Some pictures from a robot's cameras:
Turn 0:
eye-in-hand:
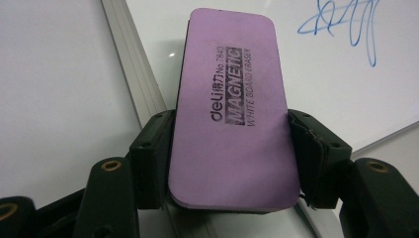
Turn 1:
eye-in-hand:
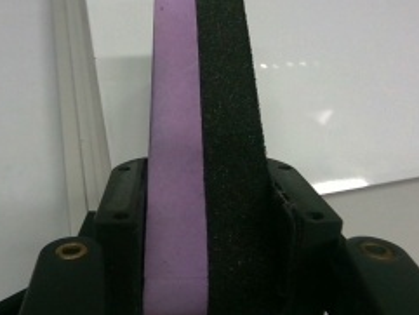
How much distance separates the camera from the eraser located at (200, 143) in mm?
93 mm
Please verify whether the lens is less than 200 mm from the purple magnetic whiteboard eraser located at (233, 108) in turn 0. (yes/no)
yes
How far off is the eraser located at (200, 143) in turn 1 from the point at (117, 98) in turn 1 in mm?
86 mm
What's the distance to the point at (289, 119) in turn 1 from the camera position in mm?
172 mm
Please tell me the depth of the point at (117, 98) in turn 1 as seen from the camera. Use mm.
166 mm
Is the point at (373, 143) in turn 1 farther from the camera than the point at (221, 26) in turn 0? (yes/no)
yes
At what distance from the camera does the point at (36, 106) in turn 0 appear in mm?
124 mm
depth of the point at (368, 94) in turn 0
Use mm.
179 mm
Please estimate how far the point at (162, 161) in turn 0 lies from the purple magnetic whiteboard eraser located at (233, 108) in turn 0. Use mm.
39 mm
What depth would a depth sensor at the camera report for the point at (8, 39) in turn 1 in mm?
184 mm
